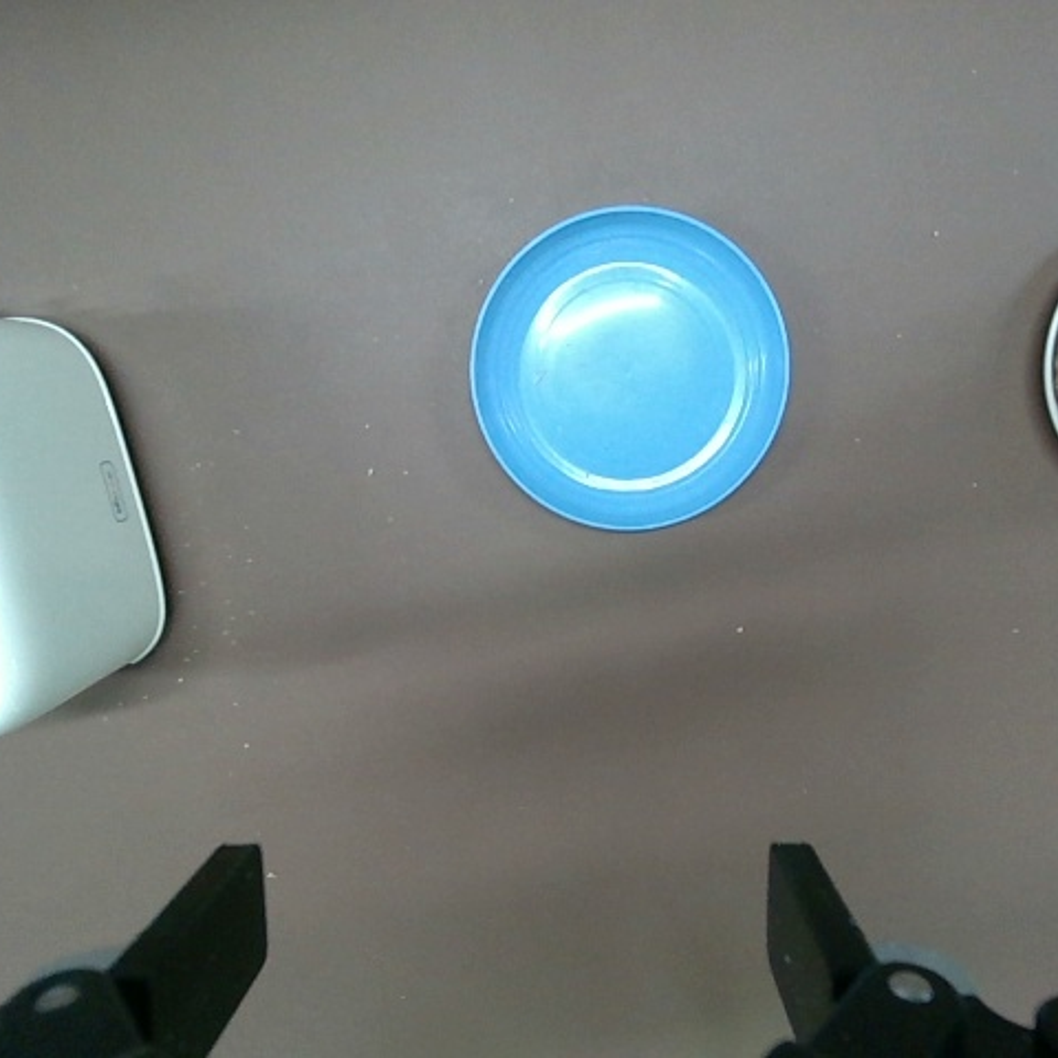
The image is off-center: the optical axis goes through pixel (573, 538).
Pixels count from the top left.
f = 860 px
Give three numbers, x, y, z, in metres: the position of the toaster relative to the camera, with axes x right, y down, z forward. [-0.281, 0.012, 0.421]
